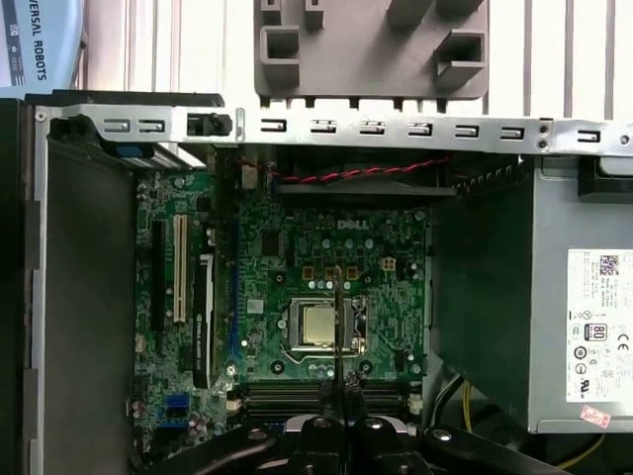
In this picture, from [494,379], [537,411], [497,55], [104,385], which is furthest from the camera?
[497,55]

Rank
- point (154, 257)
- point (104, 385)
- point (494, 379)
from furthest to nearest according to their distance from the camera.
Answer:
point (154, 257), point (104, 385), point (494, 379)

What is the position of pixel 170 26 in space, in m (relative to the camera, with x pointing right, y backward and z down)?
(-0.127, -0.337, -0.188)

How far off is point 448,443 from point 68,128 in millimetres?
222

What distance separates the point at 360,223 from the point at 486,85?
0.170 m

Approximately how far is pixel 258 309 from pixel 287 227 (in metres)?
0.073

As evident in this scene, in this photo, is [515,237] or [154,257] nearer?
[515,237]

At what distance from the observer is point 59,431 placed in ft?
0.756

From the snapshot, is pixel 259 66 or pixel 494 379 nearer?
pixel 494 379

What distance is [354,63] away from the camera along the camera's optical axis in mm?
342

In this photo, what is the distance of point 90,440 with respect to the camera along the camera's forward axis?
0.263 m

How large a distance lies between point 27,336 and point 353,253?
0.753 ft

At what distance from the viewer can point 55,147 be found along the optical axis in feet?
0.729

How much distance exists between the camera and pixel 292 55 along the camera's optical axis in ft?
1.074

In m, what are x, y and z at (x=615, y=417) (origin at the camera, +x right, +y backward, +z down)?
(0.152, -0.197, 0.089)

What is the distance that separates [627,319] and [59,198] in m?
0.317

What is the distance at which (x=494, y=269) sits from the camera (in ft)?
0.771

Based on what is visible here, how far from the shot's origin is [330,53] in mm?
341

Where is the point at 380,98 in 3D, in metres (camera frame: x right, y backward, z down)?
(0.057, -0.347, -0.127)

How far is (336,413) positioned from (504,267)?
144 mm

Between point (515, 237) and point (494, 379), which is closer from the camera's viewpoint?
point (515, 237)

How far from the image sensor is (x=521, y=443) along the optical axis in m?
0.350

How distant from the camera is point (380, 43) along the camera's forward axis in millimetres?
343
